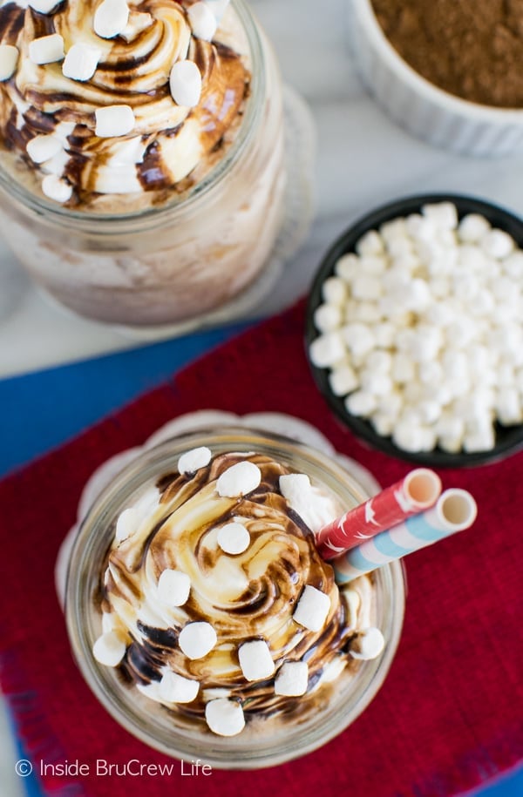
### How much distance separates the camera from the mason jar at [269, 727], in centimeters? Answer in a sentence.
From the viewpoint of this photo, the mason jar at [269, 727] is 35.7 cm away.

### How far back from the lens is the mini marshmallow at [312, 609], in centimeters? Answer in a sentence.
The distance between the lens and the mini marshmallow at [312, 609] is 32.7 cm.

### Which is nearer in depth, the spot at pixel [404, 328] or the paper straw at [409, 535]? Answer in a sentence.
Between the spot at pixel [404, 328] and the paper straw at [409, 535], the one closer to the camera is the paper straw at [409, 535].

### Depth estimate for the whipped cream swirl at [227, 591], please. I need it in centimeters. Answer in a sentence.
Relative to the camera, the whipped cream swirl at [227, 591] sits at a depth of 33.2 cm.

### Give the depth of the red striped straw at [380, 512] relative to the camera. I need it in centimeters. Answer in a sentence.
The estimated depth of the red striped straw at [380, 512] from the camera is 29.8 cm.

